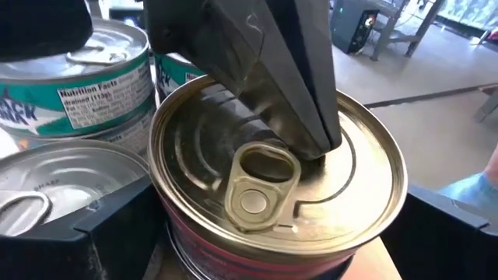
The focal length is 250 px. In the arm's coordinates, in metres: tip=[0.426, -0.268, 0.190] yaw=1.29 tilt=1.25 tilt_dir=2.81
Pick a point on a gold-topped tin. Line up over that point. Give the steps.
Gold-topped tin: at (273, 179)
Going straight down, the gripper lands at: (273, 183)
Gap right in the picture ≈ -0.006 m
Gap up in the picture ≈ -0.017 m
Picture right, in the arm's axes = (cos(yaw), sin(yaw)) = (cos(1.29), sin(1.29)) = (0.277, 0.961)
Picture up, in the arm's axes = (-sin(yaw), cos(yaw)) = (-0.961, 0.277)
Move = gap right × picture right + gap up × picture up = -0.006 × (0.277, 0.961) + (-0.017) × (-0.961, 0.277) = (0.015, -0.010) m
Target = tip + move = (0.426, -0.268) + (0.015, -0.010) = (0.441, -0.278) m
Length of the move = √(0.015² + (-0.010)²) = 0.018 m
Lined up to begin with (within 0.02 m)? 0.018 < 0.02, so yes
